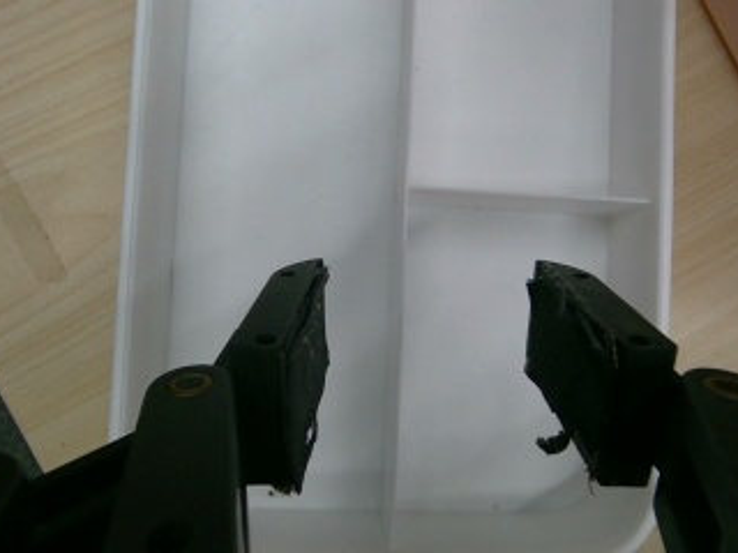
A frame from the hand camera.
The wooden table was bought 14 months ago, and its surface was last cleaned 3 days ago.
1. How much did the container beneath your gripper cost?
I can't tell from the photo.
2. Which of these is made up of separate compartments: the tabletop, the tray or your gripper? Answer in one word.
Tray
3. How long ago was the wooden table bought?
14 months ago
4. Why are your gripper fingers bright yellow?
My gripper fingers are black, not bright yellow.
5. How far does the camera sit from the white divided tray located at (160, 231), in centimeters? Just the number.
15.9
